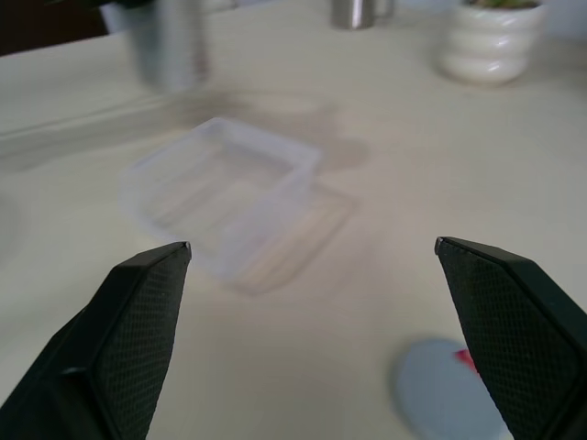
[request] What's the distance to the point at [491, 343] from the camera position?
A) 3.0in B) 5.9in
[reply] A
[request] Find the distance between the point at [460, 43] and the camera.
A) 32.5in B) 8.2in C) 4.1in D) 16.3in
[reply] D
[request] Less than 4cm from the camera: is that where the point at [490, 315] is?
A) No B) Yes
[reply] A
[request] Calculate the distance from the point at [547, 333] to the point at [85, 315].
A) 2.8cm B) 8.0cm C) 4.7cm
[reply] B
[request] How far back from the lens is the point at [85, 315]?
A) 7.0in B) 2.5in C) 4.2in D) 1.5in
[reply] B
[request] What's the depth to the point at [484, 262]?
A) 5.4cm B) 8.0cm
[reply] B
